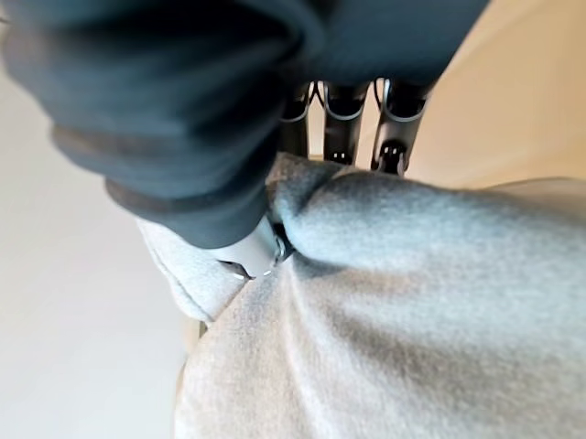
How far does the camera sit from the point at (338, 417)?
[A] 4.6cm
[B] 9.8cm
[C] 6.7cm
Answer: [B]
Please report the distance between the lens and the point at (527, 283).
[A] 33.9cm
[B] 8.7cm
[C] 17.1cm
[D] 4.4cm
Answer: [B]
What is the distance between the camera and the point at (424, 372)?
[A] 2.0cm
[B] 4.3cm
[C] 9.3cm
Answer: [C]
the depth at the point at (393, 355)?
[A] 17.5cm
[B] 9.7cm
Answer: [B]
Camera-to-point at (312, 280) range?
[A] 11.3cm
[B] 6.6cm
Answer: [A]
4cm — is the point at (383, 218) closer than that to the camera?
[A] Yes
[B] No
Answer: [B]
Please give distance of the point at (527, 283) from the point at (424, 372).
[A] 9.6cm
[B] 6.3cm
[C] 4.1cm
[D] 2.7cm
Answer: [C]
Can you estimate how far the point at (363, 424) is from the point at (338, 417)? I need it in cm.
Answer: 0.8cm
